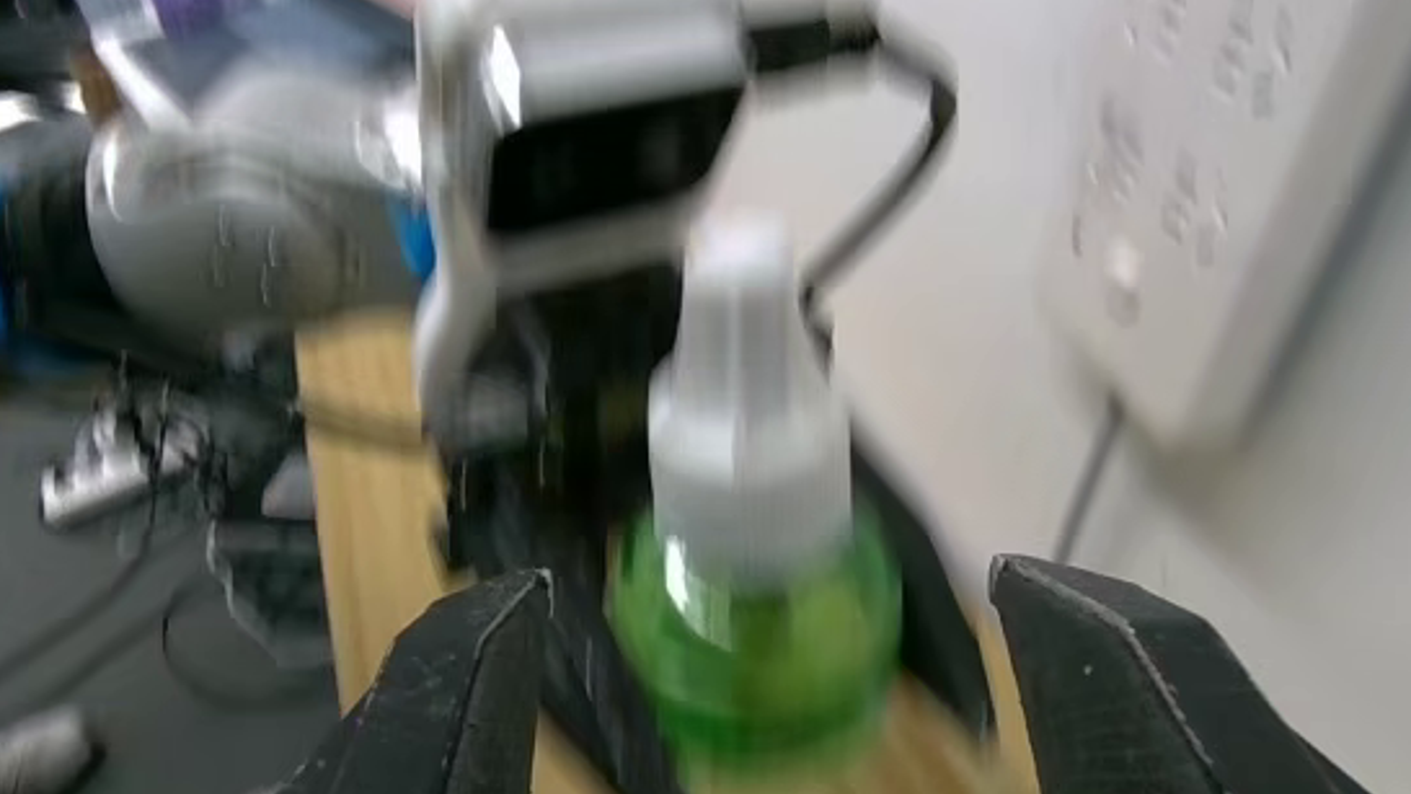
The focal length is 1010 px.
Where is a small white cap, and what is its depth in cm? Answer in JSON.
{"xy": [750, 435], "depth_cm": 11.4}
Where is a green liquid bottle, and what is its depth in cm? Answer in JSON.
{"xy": [755, 590], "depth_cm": 13.0}
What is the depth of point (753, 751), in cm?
14.1
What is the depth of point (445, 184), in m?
0.166
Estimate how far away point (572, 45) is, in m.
0.140
